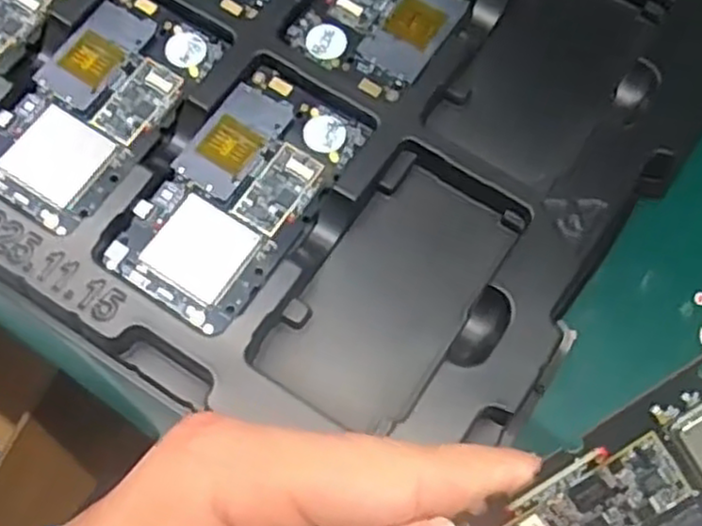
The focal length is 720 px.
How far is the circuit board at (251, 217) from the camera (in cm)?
33.8
